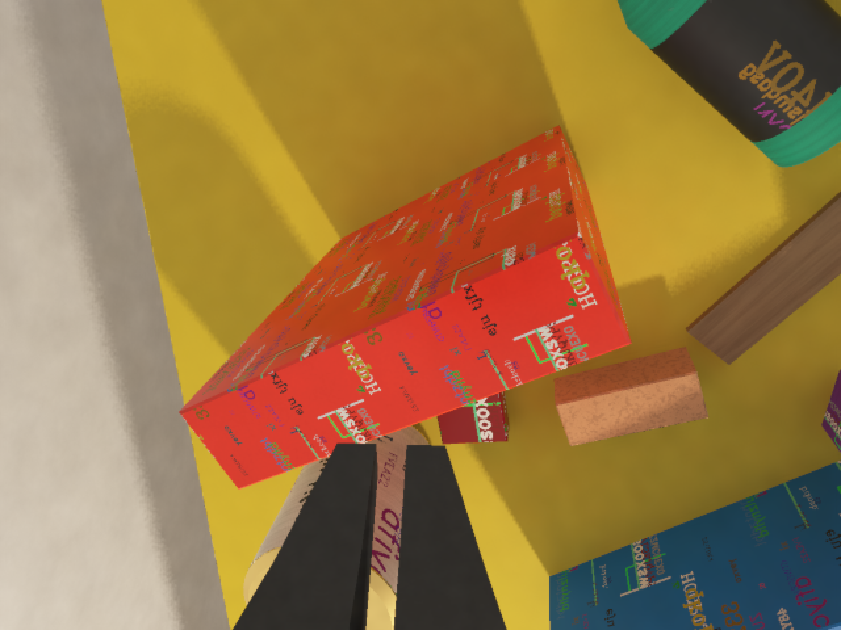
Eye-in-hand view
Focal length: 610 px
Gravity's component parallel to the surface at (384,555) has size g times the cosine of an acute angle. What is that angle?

0°.

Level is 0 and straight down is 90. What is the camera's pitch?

63°.

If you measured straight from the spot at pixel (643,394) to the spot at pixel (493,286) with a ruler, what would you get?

18 centimeters.

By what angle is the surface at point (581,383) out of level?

90°.

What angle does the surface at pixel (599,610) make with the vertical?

0°.

